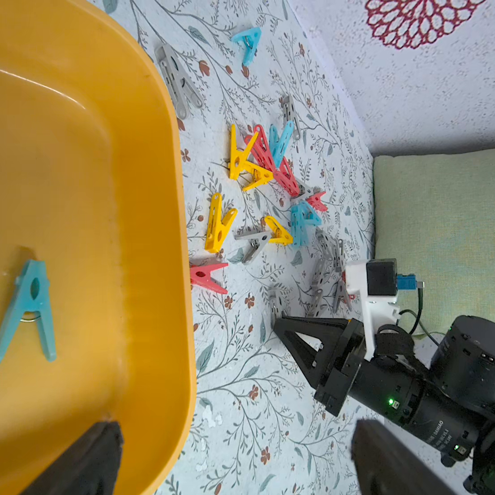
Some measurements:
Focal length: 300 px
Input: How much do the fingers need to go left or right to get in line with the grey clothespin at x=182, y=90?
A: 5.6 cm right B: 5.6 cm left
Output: B: 5.6 cm left
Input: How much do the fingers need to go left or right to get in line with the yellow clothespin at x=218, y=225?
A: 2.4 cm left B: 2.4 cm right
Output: A: 2.4 cm left
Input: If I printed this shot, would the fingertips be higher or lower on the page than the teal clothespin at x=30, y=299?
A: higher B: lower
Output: B: lower
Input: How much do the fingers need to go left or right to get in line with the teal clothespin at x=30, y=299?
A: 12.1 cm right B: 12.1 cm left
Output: B: 12.1 cm left
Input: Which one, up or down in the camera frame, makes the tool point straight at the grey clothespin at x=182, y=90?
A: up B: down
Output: A: up
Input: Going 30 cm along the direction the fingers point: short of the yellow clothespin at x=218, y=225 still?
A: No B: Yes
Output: A: No
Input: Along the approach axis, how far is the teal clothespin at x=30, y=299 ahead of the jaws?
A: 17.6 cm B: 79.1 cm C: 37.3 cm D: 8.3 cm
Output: D: 8.3 cm
